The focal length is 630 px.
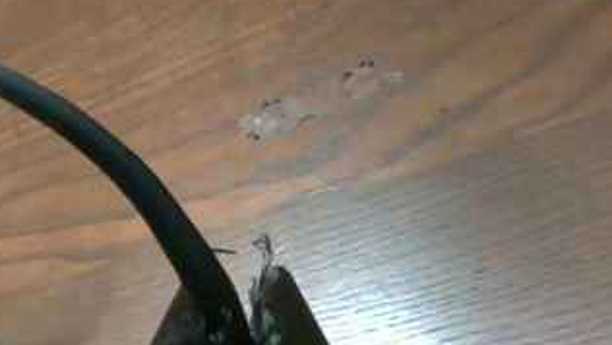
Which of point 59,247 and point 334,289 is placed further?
point 59,247

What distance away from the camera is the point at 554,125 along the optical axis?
28.3 cm

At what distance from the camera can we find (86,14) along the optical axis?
31.9 centimetres

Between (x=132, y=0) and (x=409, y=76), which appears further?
(x=132, y=0)

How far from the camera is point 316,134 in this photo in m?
0.31

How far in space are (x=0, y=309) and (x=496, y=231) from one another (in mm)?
282

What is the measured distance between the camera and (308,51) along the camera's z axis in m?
0.30

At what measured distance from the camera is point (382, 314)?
1.039ft

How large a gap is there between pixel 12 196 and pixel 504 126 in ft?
0.88

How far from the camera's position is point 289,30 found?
298 mm

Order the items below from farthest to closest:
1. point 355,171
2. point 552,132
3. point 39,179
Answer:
1. point 39,179
2. point 355,171
3. point 552,132

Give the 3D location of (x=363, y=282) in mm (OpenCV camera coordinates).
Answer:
(26, 52, 316)

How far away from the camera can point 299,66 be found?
301 millimetres

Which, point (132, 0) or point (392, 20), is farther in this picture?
point (132, 0)

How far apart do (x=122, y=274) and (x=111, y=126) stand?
82mm

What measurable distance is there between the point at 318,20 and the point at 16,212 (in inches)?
8.14

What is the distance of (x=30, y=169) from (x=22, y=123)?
0.03 metres

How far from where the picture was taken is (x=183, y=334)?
0.07 meters

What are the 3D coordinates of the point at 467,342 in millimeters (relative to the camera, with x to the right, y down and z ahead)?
(73, 77, 311)

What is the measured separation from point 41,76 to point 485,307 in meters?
0.26

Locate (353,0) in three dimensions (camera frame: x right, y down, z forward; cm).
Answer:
(2.2, -8.0, 29.0)

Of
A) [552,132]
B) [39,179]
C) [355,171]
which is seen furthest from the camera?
[39,179]

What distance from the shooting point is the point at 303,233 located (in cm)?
31.7
